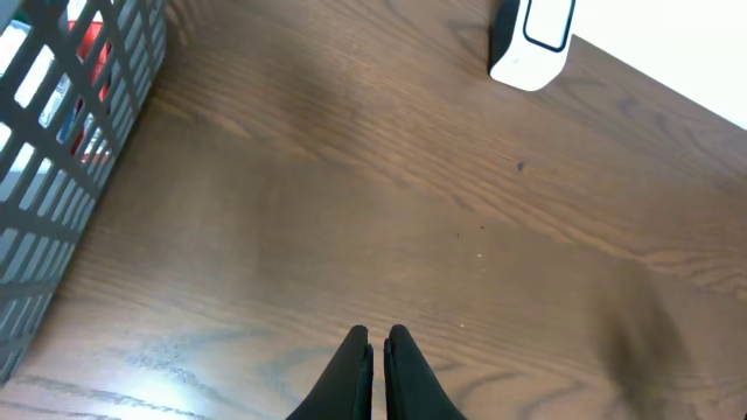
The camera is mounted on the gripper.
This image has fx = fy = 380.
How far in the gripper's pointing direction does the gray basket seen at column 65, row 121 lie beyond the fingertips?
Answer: 11.3 centimetres.
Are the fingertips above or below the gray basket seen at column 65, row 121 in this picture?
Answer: Below.
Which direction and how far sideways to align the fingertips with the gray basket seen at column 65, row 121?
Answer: 15.2 centimetres left.
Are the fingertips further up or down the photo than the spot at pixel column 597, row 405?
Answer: Up.
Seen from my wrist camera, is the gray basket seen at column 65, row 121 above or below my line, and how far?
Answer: 3.0 centimetres up.
